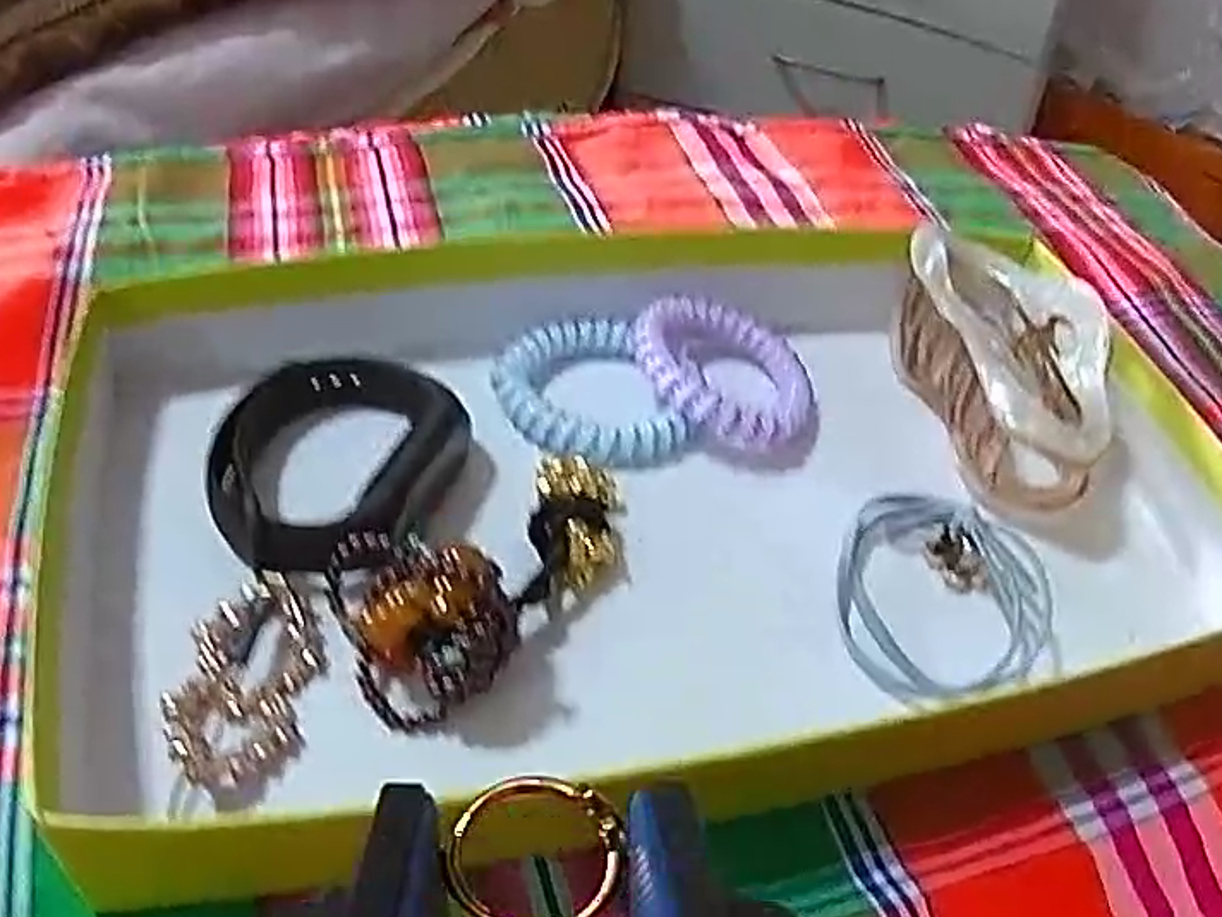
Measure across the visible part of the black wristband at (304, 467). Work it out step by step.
Real size ≈ 6.0 cm
Edge pixels: (211, 511), (458, 397)
Size in the image = √((458 − 211)² + (511 − 397)²) = 272 px
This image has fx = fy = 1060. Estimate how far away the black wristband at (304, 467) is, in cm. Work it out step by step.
Distance from the camera = focal length × real size / size in the image = 1060 × 6.0 / 272 = 23.4 cm
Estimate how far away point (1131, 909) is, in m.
0.182
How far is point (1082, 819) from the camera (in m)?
0.195
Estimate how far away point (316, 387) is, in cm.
25.3
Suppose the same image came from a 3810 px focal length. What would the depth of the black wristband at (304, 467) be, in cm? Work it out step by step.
Distance from the camera = focal length × real size / size in the image = 3810 × 6.0 / 272 = 84.0 cm
